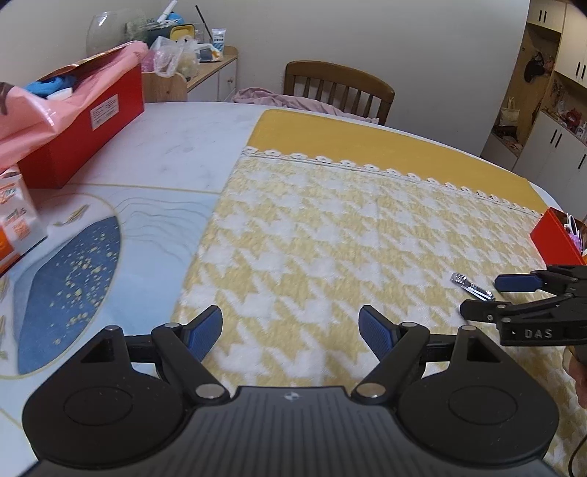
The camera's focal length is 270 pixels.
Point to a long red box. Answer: (80, 124)
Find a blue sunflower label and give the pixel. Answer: The camera can't see the blue sunflower label from here.
